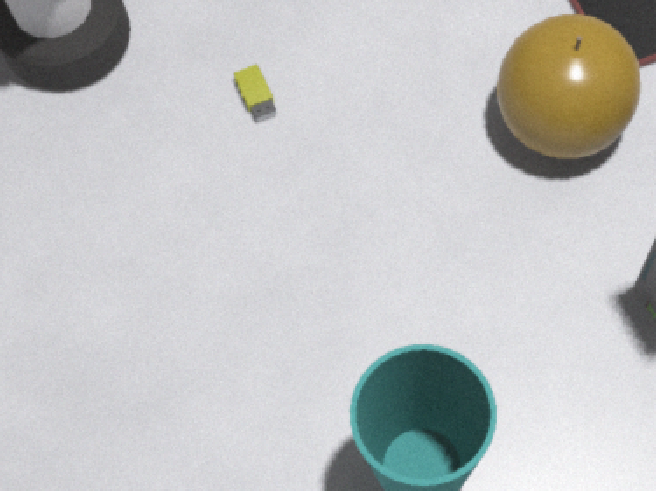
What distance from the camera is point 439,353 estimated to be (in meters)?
0.547

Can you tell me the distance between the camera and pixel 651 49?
72.3 centimetres

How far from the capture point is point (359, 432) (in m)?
0.537

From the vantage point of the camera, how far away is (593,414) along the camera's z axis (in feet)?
2.077

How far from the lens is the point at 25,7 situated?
698 millimetres

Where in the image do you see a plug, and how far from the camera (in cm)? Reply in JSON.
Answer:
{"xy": [256, 91], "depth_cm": 72.9}

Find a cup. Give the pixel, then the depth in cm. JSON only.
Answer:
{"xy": [422, 423], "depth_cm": 62.6}

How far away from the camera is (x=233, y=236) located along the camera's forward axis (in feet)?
2.285

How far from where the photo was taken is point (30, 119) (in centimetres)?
74.2

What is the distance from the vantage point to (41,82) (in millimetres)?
740
